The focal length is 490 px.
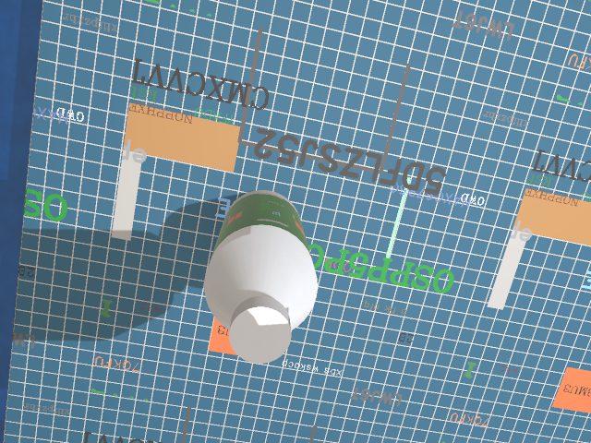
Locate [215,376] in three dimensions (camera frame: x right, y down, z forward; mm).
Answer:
(-76, 147, 462)

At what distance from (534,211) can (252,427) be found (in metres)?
0.337

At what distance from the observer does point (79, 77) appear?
389mm

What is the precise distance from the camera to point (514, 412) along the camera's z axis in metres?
0.492

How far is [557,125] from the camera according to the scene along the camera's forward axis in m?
0.422

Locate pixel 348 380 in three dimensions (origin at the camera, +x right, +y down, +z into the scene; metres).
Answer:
(0.052, 0.155, 0.471)

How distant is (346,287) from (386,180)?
0.343 feet

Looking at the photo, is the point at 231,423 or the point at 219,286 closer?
the point at 219,286

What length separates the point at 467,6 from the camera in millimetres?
394

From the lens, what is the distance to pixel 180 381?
0.461m

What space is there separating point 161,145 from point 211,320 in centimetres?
16.5

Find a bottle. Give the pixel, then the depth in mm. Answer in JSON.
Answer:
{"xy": [260, 276], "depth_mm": 260}

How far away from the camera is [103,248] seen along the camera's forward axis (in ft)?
1.394

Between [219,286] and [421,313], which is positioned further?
[421,313]

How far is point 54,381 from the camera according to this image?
17.83 inches

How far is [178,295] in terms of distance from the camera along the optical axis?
1.442 ft

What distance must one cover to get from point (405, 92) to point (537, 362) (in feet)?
0.972

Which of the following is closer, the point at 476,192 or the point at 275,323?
the point at 275,323
